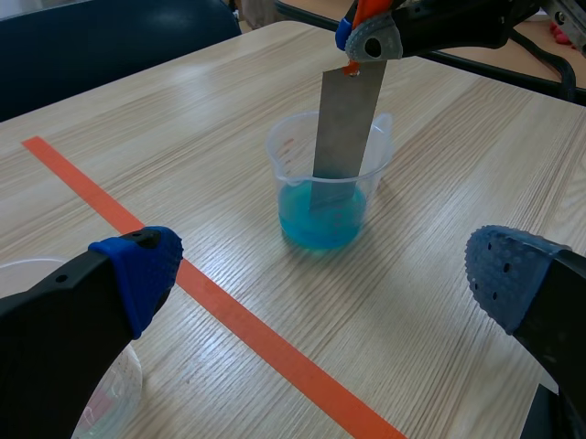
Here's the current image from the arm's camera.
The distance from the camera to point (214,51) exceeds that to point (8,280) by 16.5 in.
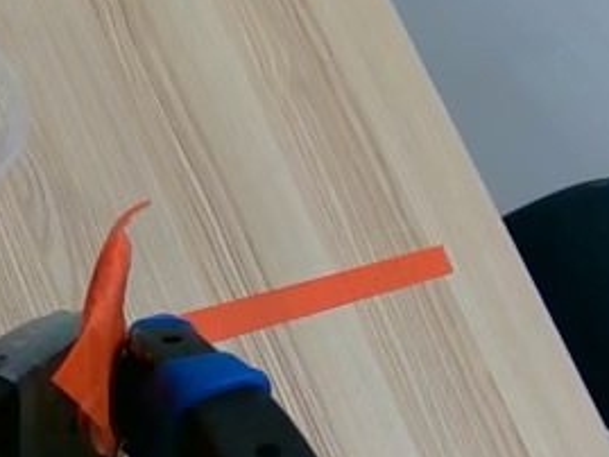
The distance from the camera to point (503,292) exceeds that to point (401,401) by 3.2 in.
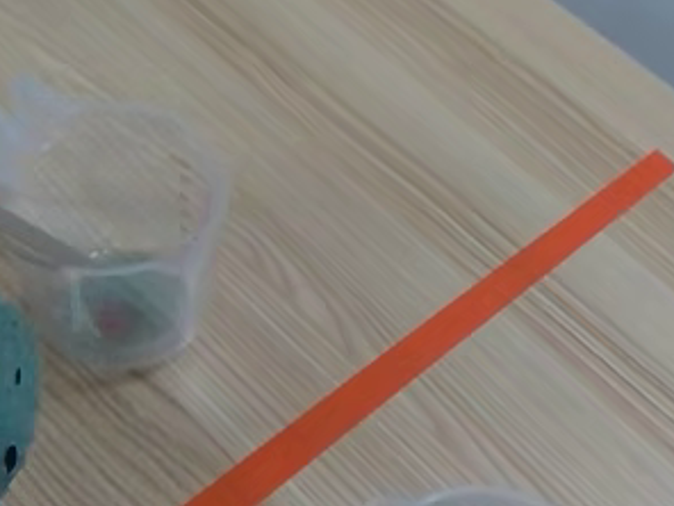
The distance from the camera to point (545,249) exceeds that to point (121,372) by 3.1 in.
